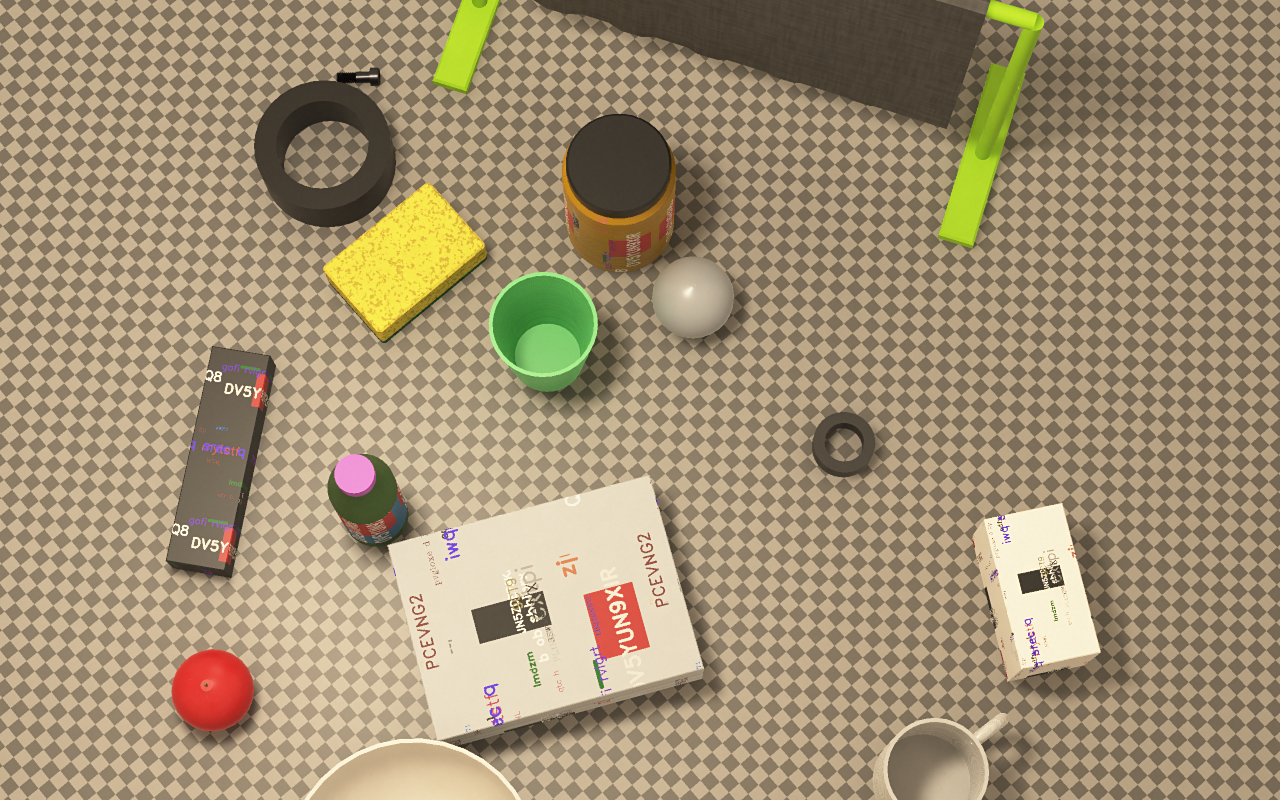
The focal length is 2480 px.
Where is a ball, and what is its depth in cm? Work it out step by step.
Position in the image: (693, 297)
Edges: (652, 297), (733, 297)
Apparent span = 733 - 652 = 81 px
Real span: about 6.5 cm
Depth = focal length * real span / apparent span = 2480 * 6.5 / 81 = 199.0 cm
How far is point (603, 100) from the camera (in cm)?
210.1
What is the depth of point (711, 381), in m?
2.04
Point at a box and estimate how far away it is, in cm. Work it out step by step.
Position in the image: (1035, 592)
Edges: (1015, 513), (1055, 671)
Apparent span = sqrt((1055 - 1015)^2 + (671 - 513)^2) = 163 px
Real span: about 12.6 cm
Depth = focal length * real span / apparent span = 2480 * 12.6 / 163 = 191.7 cm
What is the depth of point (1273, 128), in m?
2.10
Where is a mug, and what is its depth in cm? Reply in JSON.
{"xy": [935, 761], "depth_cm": 196.4}
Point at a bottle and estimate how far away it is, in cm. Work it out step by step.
Position in the image: (368, 499)
Edges: (338, 514), (397, 485)
Apparent span = sqrt((397 - 338)^2 + (514 - 485)^2) = 66 px
Real span: about 5.0 cm
Depth = focal length * real span / apparent span = 2480 * 5.0 / 66 = 187.9 cm
